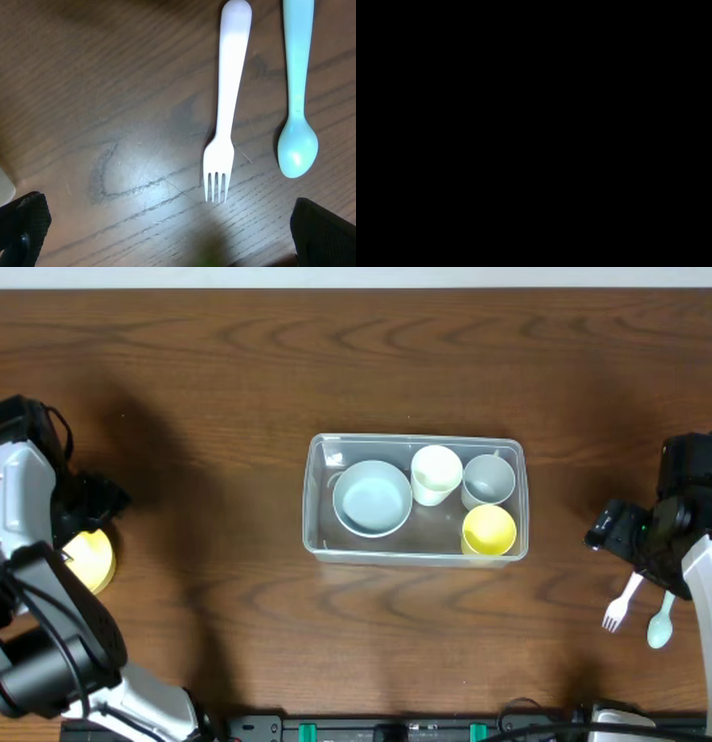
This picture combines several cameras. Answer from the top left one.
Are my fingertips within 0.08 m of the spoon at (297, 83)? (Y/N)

N

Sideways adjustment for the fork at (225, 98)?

0.045 m right

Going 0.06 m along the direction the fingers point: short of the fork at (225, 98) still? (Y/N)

Y

